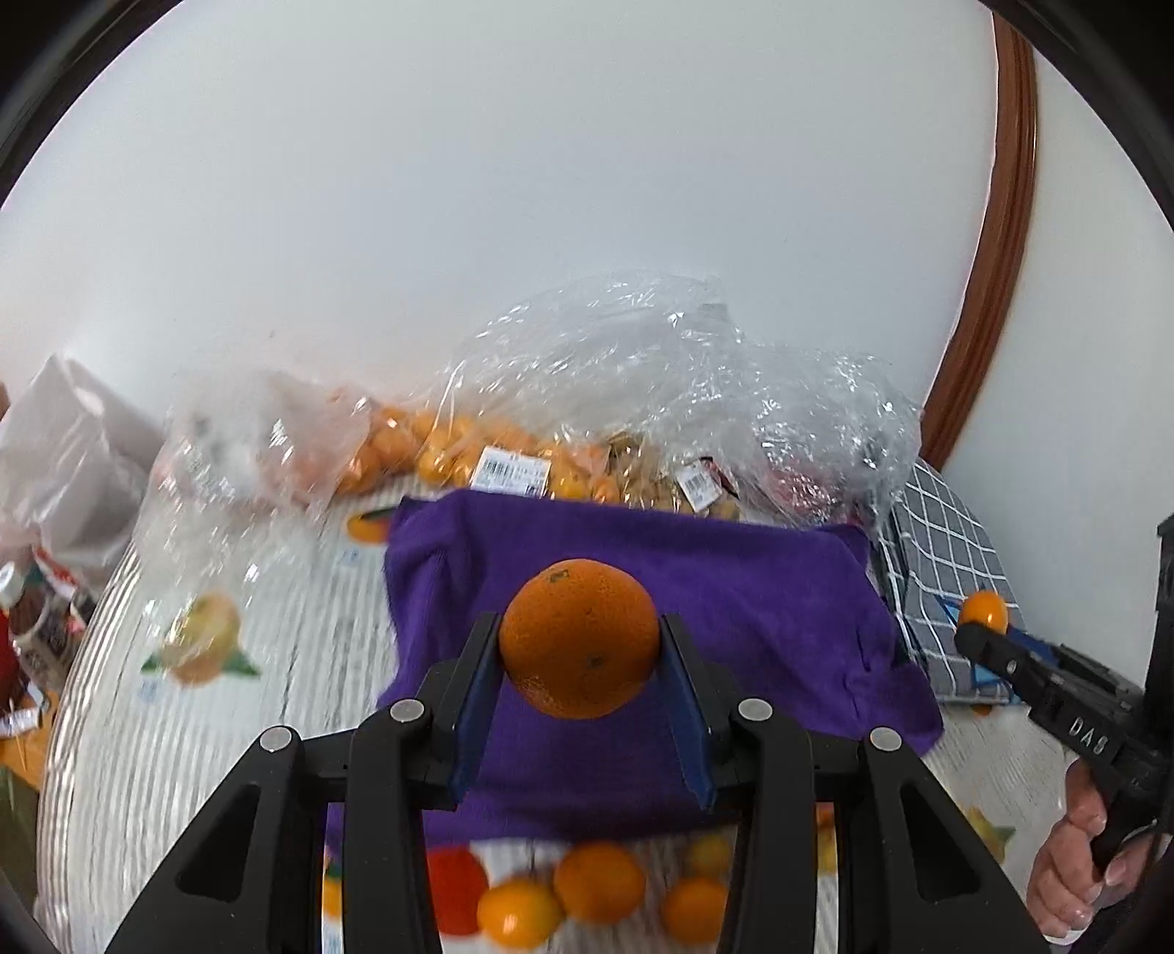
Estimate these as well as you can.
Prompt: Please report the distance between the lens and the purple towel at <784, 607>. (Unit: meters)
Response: 0.321 m

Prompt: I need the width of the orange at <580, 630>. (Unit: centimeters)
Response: 4.1 cm

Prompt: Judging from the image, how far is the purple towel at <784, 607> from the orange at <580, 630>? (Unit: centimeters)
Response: 27.6 cm

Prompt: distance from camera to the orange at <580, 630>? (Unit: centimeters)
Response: 10.2 cm

